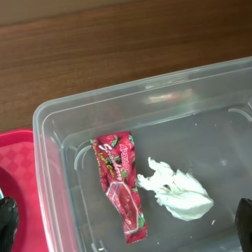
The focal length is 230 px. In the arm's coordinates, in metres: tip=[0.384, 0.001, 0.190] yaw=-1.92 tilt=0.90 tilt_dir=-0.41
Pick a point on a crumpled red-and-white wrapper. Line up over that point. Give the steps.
Crumpled red-and-white wrapper: at (122, 183)
Where the gripper would land: (114, 228)
Error right in the picture: about 0.008 m
Error up in the picture: about 0.051 m
Picture right, in the arm's axes = (cos(yaw), sin(yaw)) = (cos(-1.92), sin(-1.92)) = (-0.342, -0.940)
Picture up, in the arm's axes = (-sin(yaw), cos(yaw)) = (0.940, -0.342)
Move = error right * picture right + error up * picture up = 0.008 * (-0.342, -0.940) + 0.051 * (0.940, -0.342) = (0.045, -0.025) m
Goal = tip + move = (0.384, 0.001) + (0.045, -0.025) = (0.429, -0.024) m
Distance to move = sqrt(0.045^2 + (-0.025)^2) = 0.051 m
Already lined up (within 0.02 m)? 0.051 >= 0.02, so no
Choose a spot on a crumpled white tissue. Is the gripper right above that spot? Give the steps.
Crumpled white tissue: at (177, 192)
Where the gripper would land: (114, 228)
Error right in the picture: about 0.071 m
Error up in the picture: about 0.038 m
Picture right, in the arm's axes = (cos(yaw), sin(yaw)) = (cos(-1.92), sin(-1.92)) = (-0.342, -0.940)
Picture up, in the arm's axes = (-sin(yaw), cos(yaw)) = (0.940, -0.342)
Move = error right * picture right + error up * picture up = 0.071 * (-0.342, -0.940) + 0.038 * (0.940, -0.342) = (0.011, -0.080) m
Goal = tip + move = (0.384, 0.001) + (0.011, -0.080) = (0.395, -0.079) m
Distance to move = sqrt(0.011^2 + (-0.080)^2) = 0.081 m
Lined up (within 0.02 m)? 0.081 >= 0.02, so no
